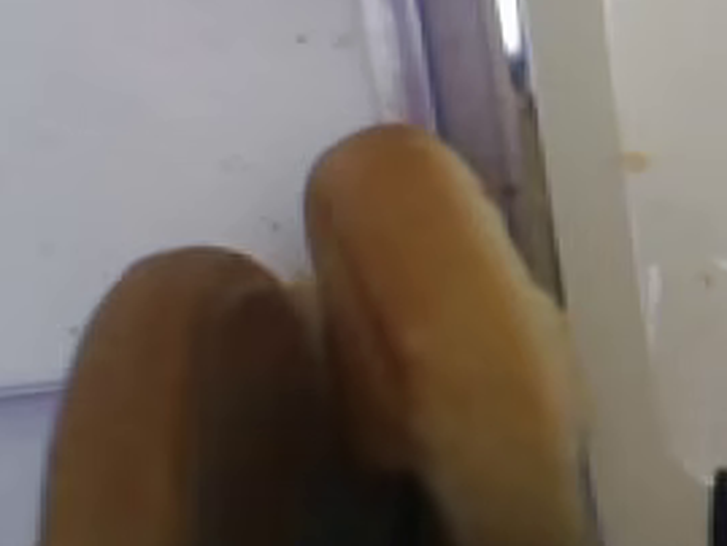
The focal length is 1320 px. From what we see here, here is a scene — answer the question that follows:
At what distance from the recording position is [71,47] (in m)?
0.19

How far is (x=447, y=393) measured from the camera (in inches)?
4.26

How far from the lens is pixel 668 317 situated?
0.18 meters

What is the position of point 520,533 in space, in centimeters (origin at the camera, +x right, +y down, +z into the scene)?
(1.2, 2.1, 10.5)

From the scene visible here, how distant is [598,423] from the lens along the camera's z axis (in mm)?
183

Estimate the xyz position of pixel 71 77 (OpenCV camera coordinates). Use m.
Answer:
(-0.039, -0.026, 0.187)

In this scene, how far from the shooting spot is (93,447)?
0.376 feet

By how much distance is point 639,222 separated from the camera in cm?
17.5

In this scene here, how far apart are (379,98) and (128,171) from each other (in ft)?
0.12

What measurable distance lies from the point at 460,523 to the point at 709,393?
8.5cm

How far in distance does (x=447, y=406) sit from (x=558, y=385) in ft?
0.03

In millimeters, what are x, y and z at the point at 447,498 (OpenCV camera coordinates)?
(7, 18, 107)

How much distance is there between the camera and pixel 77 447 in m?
0.12

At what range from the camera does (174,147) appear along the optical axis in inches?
7.38

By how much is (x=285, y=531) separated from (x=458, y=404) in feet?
0.08

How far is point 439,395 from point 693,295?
0.261ft

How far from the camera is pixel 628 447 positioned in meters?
0.18

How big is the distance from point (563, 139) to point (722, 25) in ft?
0.08
